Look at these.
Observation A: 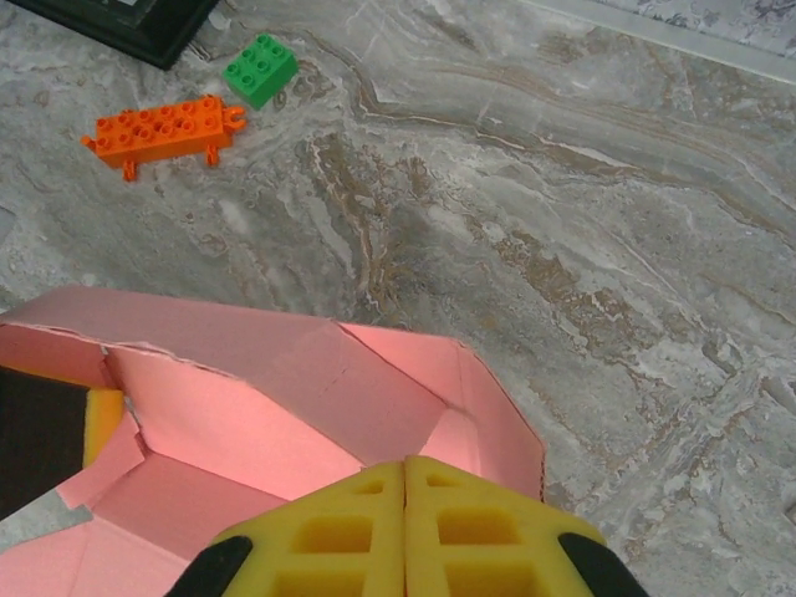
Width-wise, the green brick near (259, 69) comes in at 50 mm.
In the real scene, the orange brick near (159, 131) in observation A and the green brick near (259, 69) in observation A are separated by 86 mm, point to point.
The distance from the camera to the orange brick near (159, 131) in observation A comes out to 351 mm.
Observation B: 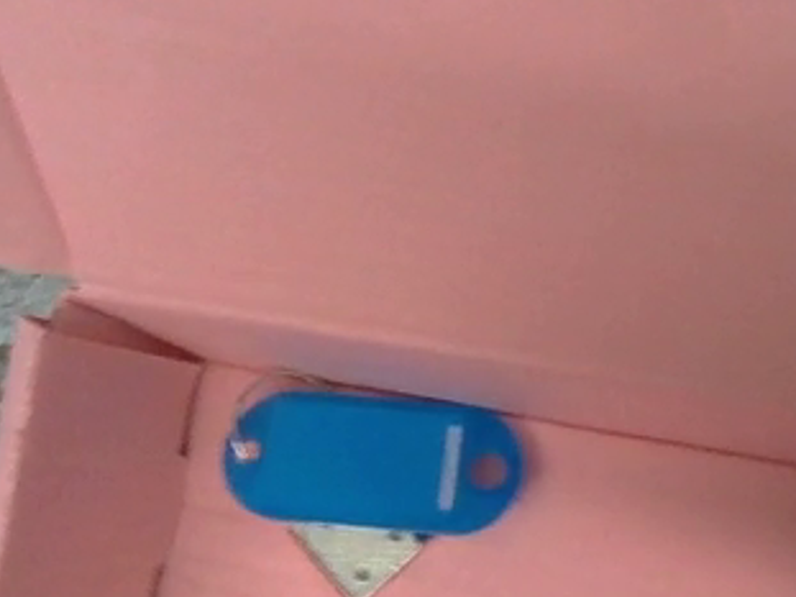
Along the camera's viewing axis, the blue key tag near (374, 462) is 160 mm out.
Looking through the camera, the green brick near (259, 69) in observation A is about 358 mm away.
